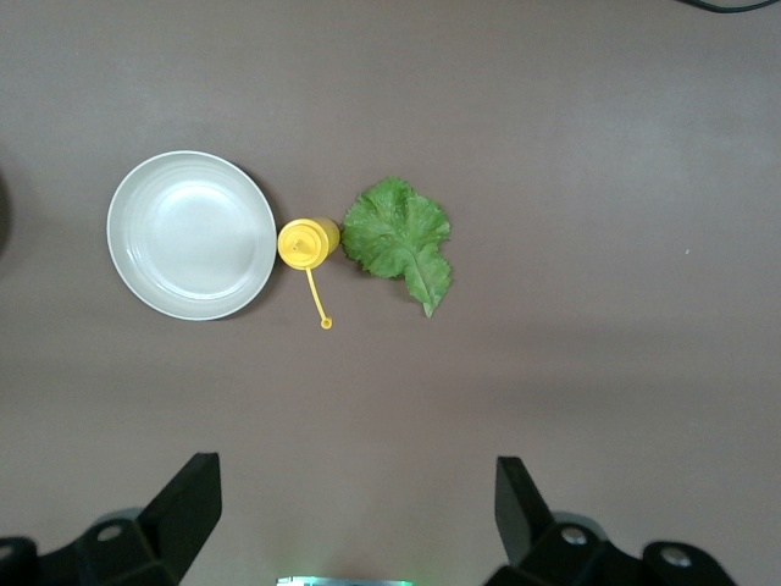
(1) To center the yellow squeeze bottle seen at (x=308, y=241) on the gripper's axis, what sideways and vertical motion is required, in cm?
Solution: Move the gripper 6.3 centimeters to the left and 7.7 centimeters up.
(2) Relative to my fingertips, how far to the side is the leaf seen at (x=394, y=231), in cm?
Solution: Probably 1.6 centimeters to the right.
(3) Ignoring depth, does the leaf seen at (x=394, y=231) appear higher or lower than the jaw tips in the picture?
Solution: In the picture, the leaf seen at (x=394, y=231) appears higher than the jaw tips.
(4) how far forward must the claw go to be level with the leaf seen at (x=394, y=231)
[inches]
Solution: Approx. 16.4 inches.
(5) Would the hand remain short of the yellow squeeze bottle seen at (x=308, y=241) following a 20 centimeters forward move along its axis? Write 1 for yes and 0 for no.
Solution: 1
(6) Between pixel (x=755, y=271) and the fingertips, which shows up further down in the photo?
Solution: In the photo, the fingertips appear further down.
